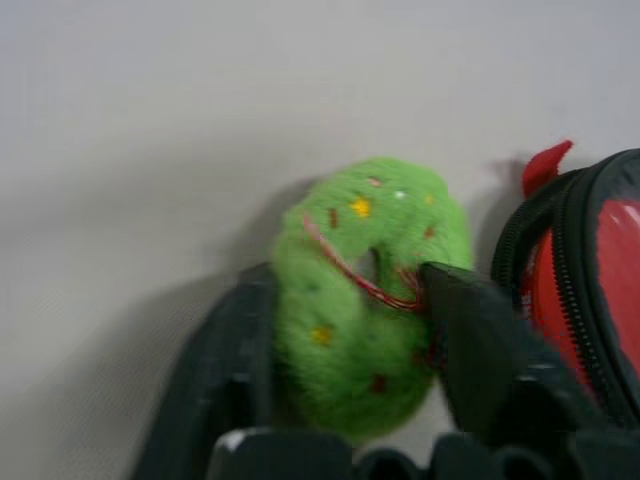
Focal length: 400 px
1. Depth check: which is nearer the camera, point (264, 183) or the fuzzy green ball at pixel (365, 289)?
fuzzy green ball at pixel (365, 289)
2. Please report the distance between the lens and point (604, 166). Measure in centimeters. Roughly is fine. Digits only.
13
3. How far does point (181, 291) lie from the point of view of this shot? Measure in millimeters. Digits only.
101
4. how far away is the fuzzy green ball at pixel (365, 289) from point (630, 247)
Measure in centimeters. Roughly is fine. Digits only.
11
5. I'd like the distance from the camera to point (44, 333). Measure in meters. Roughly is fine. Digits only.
0.09
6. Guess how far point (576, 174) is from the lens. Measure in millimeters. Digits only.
134
